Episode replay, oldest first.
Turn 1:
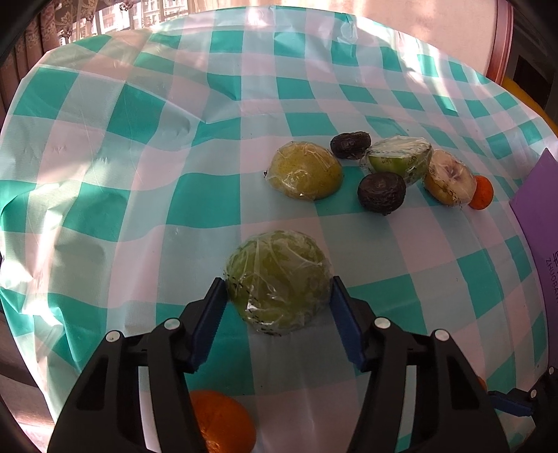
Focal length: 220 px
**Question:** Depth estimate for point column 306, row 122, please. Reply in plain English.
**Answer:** In this image, the depth of point column 306, row 122 is roughly 24 cm.

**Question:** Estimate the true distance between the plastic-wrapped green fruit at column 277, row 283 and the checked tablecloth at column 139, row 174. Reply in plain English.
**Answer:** Measured in 3D, the distance from the plastic-wrapped green fruit at column 277, row 283 to the checked tablecloth at column 139, row 174 is 18 cm.

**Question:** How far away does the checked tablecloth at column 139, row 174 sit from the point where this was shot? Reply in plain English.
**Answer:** The checked tablecloth at column 139, row 174 has a depth from the camera of 18 cm.

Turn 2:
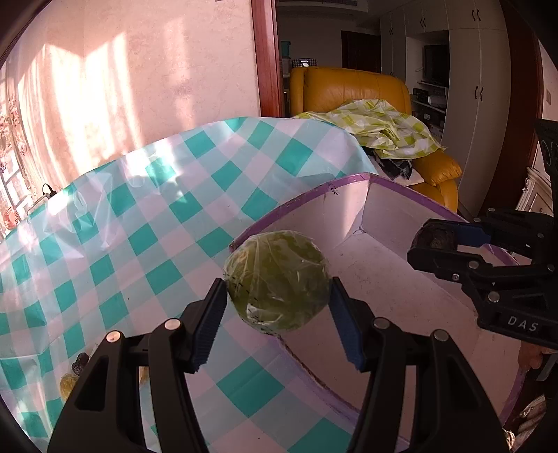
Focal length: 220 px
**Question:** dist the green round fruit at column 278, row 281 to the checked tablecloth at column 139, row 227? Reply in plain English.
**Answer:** Going straight from the green round fruit at column 278, row 281 to the checked tablecloth at column 139, row 227 covers 40 cm.

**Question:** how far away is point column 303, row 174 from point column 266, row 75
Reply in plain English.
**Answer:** distance from point column 266, row 75 to point column 303, row 174 is roughly 42 cm

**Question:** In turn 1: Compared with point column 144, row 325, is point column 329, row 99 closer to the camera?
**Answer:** No.

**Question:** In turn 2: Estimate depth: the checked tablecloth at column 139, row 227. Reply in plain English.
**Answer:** The checked tablecloth at column 139, row 227 lies at roughly 38 cm from the camera.

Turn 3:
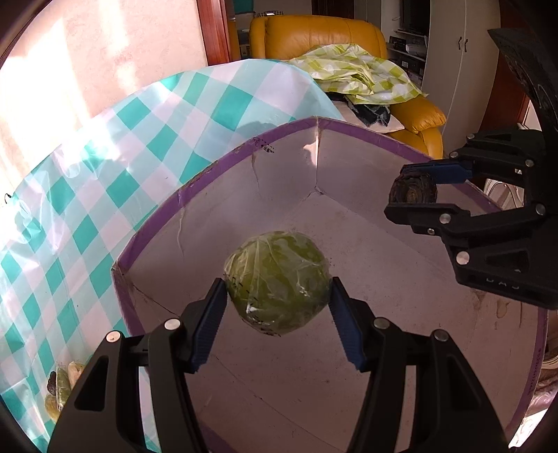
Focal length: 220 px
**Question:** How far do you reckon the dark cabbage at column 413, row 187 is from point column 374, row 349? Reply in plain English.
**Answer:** The dark cabbage at column 413, row 187 and point column 374, row 349 are 11 cm apart.

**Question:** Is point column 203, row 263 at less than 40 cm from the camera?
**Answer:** Yes.

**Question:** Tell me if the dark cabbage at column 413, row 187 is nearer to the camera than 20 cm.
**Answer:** Yes.

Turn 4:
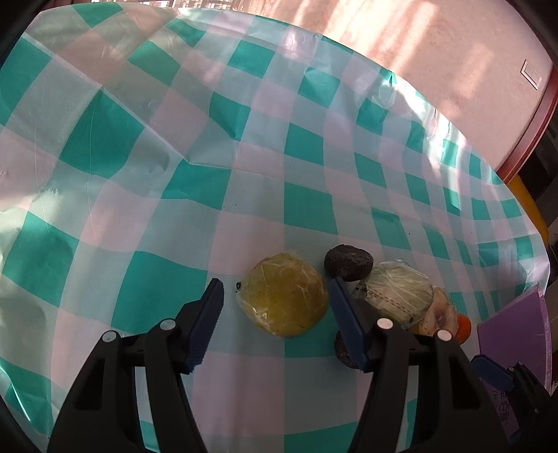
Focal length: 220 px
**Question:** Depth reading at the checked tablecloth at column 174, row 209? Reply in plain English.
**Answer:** From the viewpoint of this photo, the checked tablecloth at column 174, row 209 is 16 cm away.

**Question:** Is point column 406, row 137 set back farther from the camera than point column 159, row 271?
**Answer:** Yes.

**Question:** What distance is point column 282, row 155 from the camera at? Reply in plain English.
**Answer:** Point column 282, row 155 sits 25 cm from the camera.

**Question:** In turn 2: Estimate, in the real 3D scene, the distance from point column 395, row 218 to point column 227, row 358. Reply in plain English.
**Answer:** In the real scene, point column 395, row 218 and point column 227, row 358 are separated by 30 cm, point to point.

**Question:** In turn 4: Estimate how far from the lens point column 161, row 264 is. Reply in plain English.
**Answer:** The distance from the camera to point column 161, row 264 comes out to 13 cm.

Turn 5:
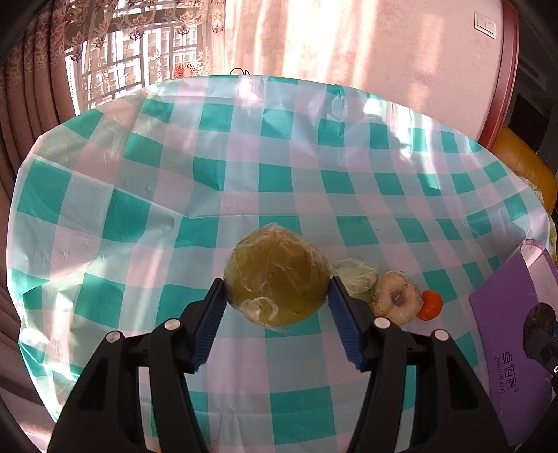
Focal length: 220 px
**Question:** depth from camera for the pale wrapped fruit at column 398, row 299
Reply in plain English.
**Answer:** The camera is separated from the pale wrapped fruit at column 398, row 299 by 19 cm.

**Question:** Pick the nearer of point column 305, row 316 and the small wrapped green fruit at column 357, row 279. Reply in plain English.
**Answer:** In this photo, of point column 305, row 316 and the small wrapped green fruit at column 357, row 279, the one closer to the camera is point column 305, row 316.

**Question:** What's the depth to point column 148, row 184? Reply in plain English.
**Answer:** The estimated depth of point column 148, row 184 from the camera is 23 cm.

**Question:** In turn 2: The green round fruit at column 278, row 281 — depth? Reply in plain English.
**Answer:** Measured from the camera, the green round fruit at column 278, row 281 is 10 cm away.

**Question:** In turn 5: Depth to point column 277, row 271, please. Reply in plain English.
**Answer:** Point column 277, row 271 appears at a camera distance of 10 cm.

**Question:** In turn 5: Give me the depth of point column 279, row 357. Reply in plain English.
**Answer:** The photo places point column 279, row 357 at a depth of 18 cm.

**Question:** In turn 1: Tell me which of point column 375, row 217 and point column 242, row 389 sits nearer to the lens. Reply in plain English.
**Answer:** Checking point column 375, row 217 against point column 242, row 389, the one with less depth is point column 242, row 389.

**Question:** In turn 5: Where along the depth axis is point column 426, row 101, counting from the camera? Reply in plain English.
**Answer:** Measured from the camera, point column 426, row 101 is 53 cm away.

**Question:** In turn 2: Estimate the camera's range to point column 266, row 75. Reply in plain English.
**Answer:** Seen from the camera, point column 266, row 75 lies at a depth of 54 cm.

